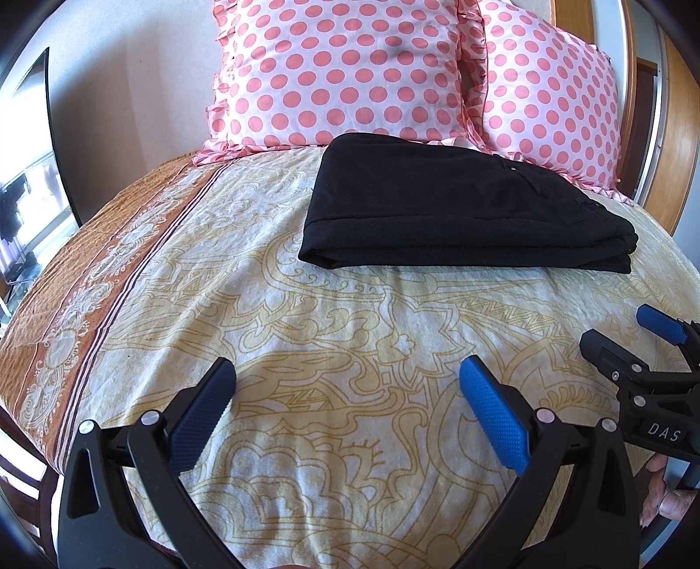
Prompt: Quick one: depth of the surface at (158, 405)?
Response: 9 cm.

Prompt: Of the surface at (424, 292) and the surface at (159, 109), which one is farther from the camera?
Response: The surface at (159, 109).

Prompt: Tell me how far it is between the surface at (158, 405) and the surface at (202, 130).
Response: 60 cm.

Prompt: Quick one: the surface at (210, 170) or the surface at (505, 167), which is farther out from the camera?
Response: The surface at (210, 170).

